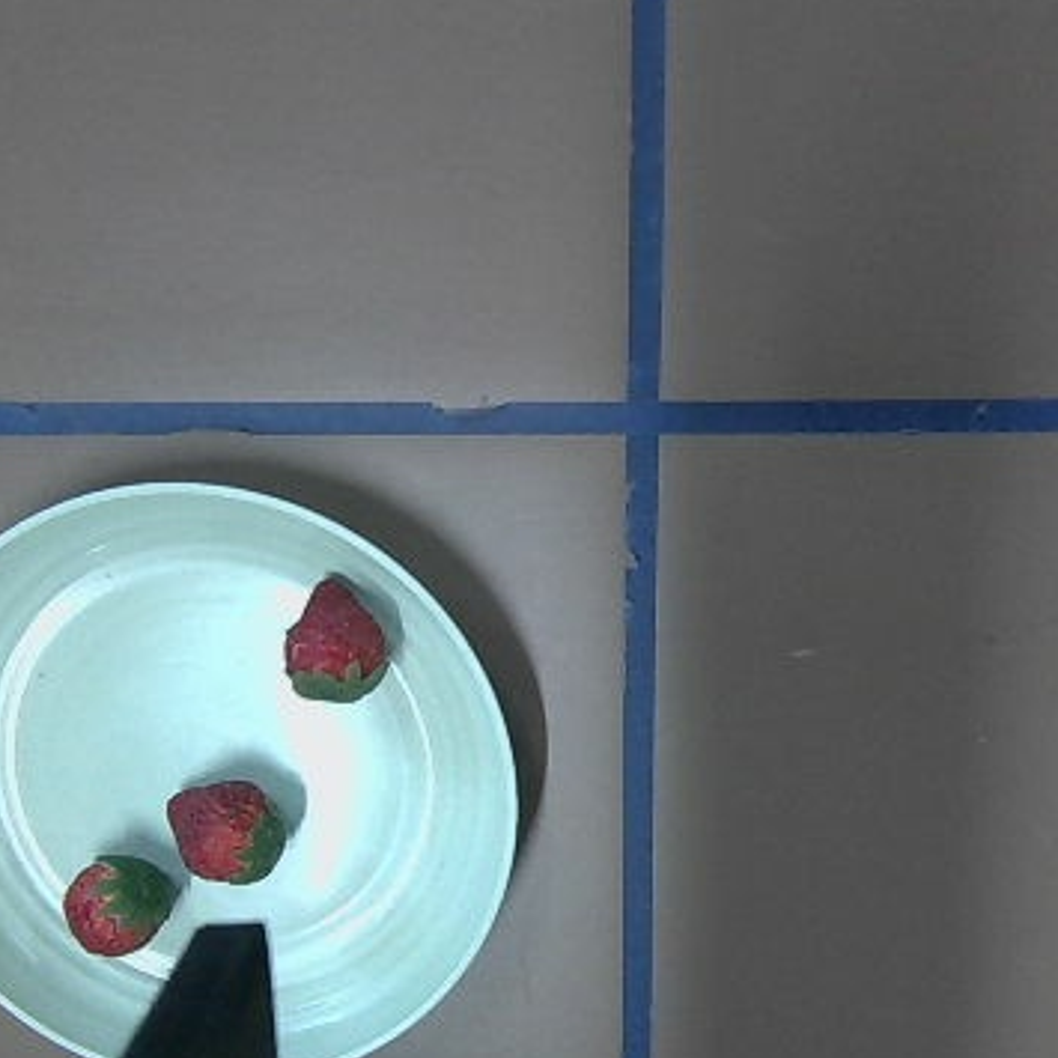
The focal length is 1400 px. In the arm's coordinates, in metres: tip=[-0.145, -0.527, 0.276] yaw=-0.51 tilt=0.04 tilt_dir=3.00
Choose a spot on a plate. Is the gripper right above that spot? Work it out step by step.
Plate: at (90, 675)
Spot straight below the gripper: (675, 550)
Error right in the image ≈ -0.183 m
Error up in the image ≈ -0.036 m
Image right, in the arm's axes = (cos(yaw), sin(yaw)) = (cos(-0.51), sin(-0.51)) = (0.873, -0.488)
Image up, in the arm's axes = (-sin(yaw), cos(yaw)) = (0.488, 0.873)
Move = error right × image right + error up × image up = -0.183 × (0.873, -0.488) + (-0.036) × (0.488, 0.873) = (-0.177, 0.058) m
Goal = tip + move = (-0.145, -0.527) + (-0.177, 0.058) = (-0.322, -0.469) m
Distance to move = √((-0.177)² + 0.058²) = 0.186 m
Lined up (within 0.02 m)? 0.186 ≥ 0.02, so no
